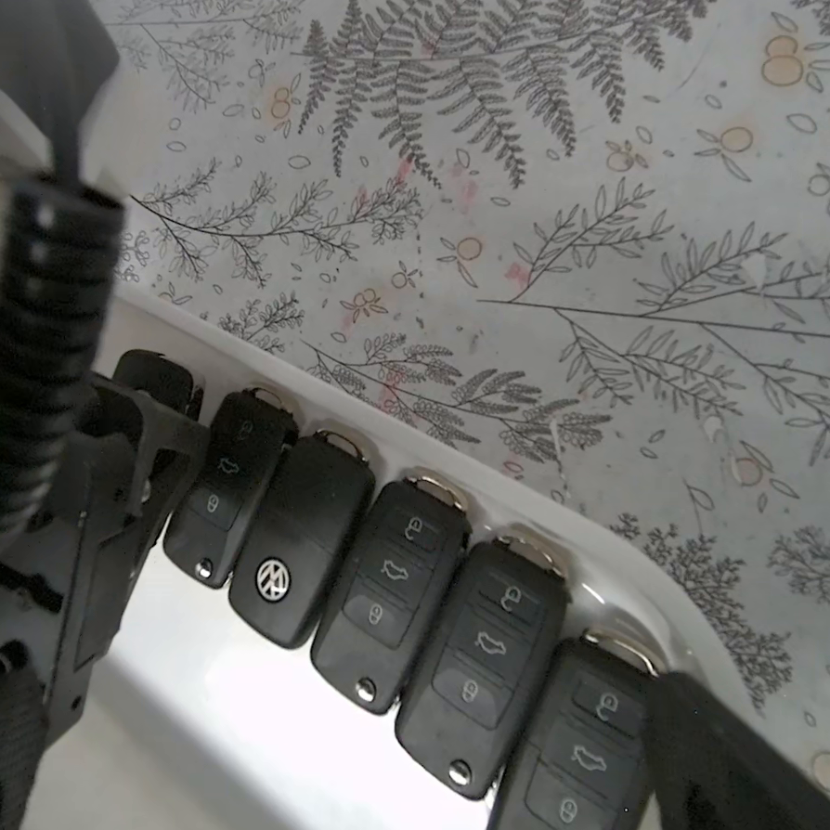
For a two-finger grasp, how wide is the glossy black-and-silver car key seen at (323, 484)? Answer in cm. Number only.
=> 3.4
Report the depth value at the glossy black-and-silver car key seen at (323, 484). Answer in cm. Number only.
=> 21.2
